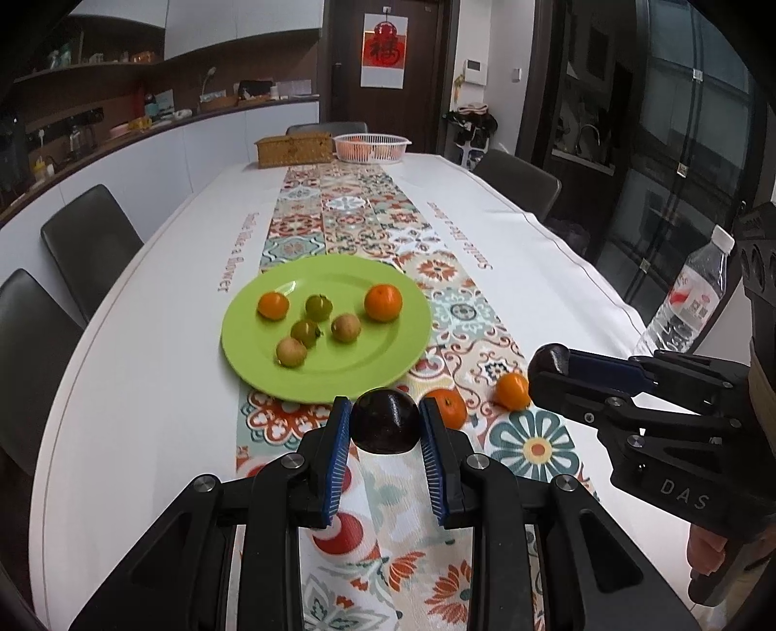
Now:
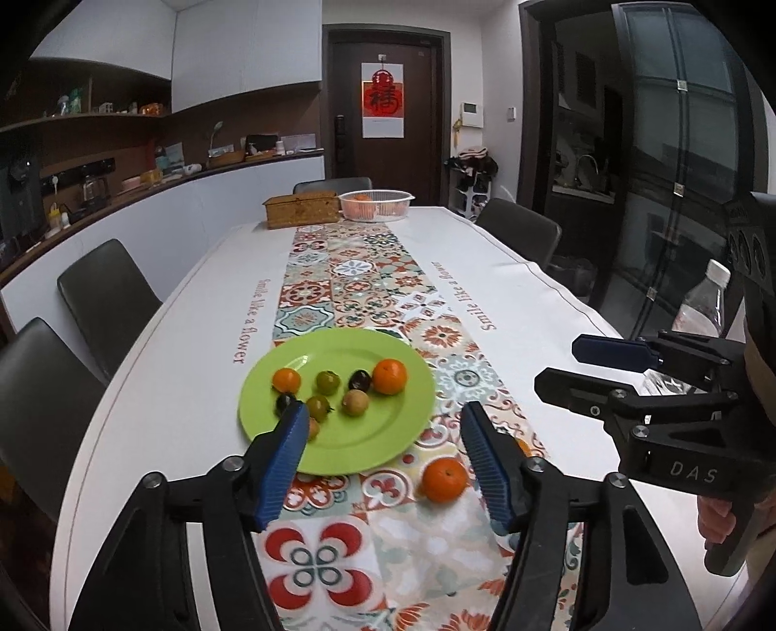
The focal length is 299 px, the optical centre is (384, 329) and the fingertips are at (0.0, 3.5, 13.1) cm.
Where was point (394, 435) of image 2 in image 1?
[387, 363]
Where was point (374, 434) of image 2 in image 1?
[365, 361]
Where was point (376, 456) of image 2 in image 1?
[367, 385]
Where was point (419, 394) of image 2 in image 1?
[414, 323]
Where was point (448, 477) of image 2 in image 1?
[448, 406]
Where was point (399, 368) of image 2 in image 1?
[395, 293]
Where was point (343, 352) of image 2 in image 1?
[334, 279]
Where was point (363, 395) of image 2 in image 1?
[355, 320]
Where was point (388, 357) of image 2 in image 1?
[383, 282]
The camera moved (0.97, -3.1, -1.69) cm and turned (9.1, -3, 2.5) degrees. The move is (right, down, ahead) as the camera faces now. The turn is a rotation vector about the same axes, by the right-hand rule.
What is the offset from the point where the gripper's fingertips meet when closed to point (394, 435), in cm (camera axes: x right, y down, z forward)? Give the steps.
In image 1: (387, 363)
Lens distortion: too large to triangulate
Estimated depth ≈ 27.4 cm
Right of the camera ≈ 0.9 cm
Down from the camera ≈ 10.1 cm
Offset = (right, down, depth) - fingertips = (0.9, 10.1, 27.4) - (0.0, 3.5, 13.1) = (0.9, 6.6, 14.3) cm
Is that point where the fingertips would close? no
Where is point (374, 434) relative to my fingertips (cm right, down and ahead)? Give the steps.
In image 1: (365, 361)
Lens distortion: too large to triangulate
Estimated depth ≈ 28.2 cm
Right of the camera ≈ -1.0 cm
Down from the camera ≈ 10.3 cm
Offset = (right, down, depth) - fingertips = (-1.0, 10.3, 28.2) - (0.0, 3.5, 13.1) = (-1.0, 6.8, 15.1) cm
Is that point where the fingertips would close? no
